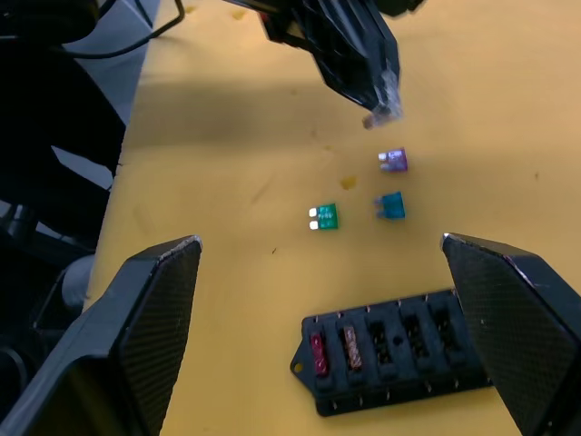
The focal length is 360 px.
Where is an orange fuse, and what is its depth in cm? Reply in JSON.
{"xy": [350, 345], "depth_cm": 16.9}
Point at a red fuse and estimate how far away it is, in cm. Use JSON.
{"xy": [318, 349], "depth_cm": 16.9}
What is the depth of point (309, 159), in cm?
26.7
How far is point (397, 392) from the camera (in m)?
0.171
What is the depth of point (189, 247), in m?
0.094
